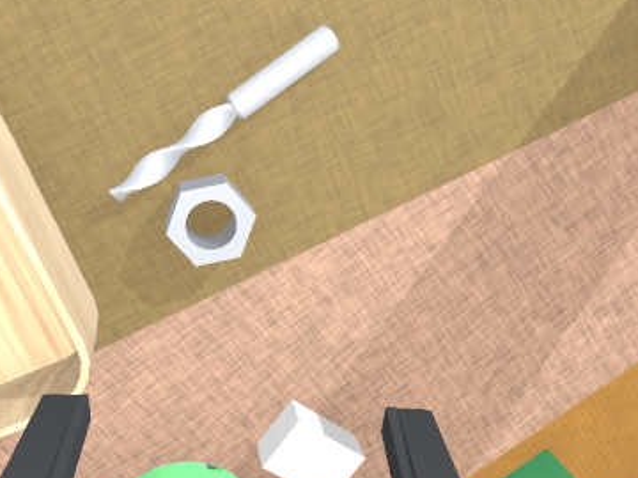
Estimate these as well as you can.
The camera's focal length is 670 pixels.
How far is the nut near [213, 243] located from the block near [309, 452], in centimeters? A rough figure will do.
~11 centimetres.
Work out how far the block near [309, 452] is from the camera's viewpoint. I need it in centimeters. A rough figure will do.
~31 centimetres.
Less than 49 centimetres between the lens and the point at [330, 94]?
Yep.
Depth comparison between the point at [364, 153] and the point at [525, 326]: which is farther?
The point at [525, 326].
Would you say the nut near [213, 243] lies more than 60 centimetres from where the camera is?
Nope.
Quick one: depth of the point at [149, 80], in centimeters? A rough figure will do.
~26 centimetres.
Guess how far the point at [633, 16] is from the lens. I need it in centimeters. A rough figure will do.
~30 centimetres.
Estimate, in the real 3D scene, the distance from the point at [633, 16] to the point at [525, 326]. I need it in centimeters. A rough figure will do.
~15 centimetres.
